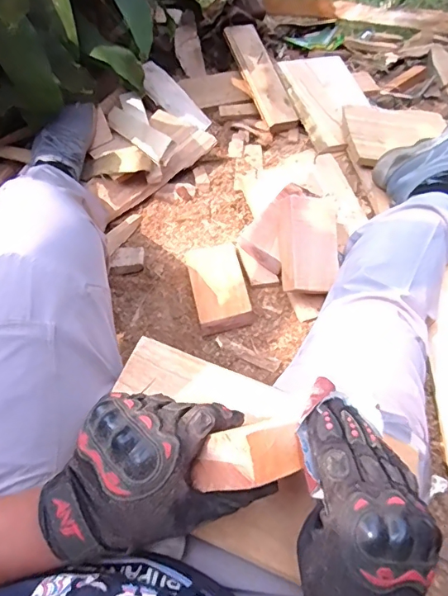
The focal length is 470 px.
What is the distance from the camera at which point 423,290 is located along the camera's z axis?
2.418ft

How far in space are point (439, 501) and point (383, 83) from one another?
1.08m

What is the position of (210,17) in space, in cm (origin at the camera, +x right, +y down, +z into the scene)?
(-3.7, -77.1, 128.5)

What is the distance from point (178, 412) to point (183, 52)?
1.23 meters

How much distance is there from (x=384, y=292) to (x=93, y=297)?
1.351 ft

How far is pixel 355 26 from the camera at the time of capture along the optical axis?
149.6cm

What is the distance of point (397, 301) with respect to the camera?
65.9 centimetres

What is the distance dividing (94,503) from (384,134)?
98.1cm

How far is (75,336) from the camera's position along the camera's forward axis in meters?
0.47

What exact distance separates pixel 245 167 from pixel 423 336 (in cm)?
55.5

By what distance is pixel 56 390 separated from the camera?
43.9 cm

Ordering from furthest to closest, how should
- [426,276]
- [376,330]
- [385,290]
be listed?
[426,276], [385,290], [376,330]

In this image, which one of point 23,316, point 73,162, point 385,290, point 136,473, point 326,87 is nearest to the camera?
point 136,473

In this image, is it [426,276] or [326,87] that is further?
[326,87]

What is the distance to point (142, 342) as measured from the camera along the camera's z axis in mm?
546

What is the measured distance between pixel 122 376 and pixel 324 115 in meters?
0.86

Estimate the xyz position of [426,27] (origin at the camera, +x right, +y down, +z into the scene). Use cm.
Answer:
(58.7, -78.7, 135.9)

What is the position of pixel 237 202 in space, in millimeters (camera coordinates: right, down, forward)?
(28, -195, 955)

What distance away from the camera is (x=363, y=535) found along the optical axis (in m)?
0.29

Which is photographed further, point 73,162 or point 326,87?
point 326,87

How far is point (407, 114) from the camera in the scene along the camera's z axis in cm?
109.7

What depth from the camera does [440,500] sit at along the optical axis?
0.70 metres

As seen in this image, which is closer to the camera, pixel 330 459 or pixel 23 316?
pixel 330 459
